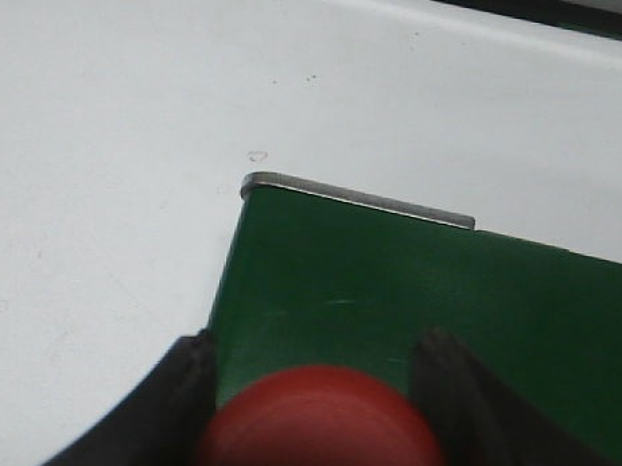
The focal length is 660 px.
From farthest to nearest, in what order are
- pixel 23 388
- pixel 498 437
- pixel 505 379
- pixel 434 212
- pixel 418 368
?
pixel 23 388 > pixel 434 212 > pixel 505 379 > pixel 418 368 > pixel 498 437

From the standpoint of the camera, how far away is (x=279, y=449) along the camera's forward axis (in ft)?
0.312

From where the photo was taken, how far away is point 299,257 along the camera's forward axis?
214 mm

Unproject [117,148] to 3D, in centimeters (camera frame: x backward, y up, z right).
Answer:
(-30.6, 3.9, -8.9)

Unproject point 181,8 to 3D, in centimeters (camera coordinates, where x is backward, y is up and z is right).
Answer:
(-34.1, 11.6, -6.7)

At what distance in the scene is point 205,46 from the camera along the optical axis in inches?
13.07

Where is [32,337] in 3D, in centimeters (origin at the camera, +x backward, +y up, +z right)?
(-26.8, -4.2, -11.2)

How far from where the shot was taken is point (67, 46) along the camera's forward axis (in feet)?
1.075

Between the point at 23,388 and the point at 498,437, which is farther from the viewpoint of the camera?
the point at 23,388

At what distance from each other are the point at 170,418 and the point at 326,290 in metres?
0.122

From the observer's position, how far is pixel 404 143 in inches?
12.39

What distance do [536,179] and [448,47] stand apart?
0.084 metres

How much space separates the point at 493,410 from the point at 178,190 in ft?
0.750

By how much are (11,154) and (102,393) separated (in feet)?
0.393

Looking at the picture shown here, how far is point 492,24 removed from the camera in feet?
1.139

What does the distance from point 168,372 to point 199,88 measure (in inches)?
9.38

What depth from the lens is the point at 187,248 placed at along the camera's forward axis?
0.288 meters

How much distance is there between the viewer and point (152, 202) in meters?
0.296

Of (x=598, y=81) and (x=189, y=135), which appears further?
(x=598, y=81)

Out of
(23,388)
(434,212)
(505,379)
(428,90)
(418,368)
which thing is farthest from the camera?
(428,90)

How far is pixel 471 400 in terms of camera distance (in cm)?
9.5

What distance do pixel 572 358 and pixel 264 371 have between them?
95 mm
